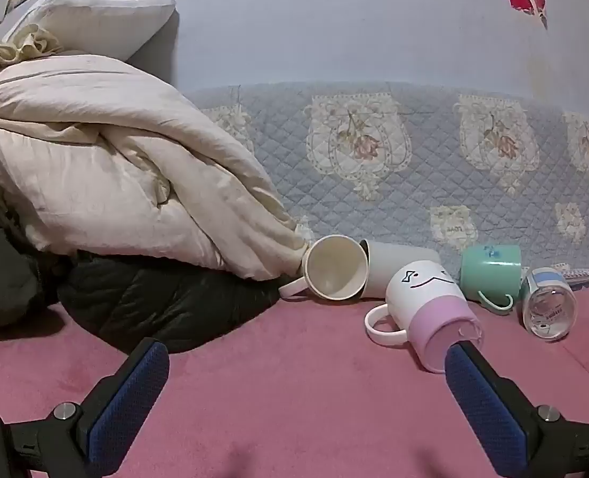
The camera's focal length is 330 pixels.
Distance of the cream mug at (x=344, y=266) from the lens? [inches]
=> 16.4 in
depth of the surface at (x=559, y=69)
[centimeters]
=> 54.4 cm
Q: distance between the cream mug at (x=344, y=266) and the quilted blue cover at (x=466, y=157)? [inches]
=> 13.4 in
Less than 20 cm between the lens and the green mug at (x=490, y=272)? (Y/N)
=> N
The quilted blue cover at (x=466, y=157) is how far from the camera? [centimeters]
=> 53.8 cm
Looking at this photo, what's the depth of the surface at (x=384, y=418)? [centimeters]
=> 20.2 cm
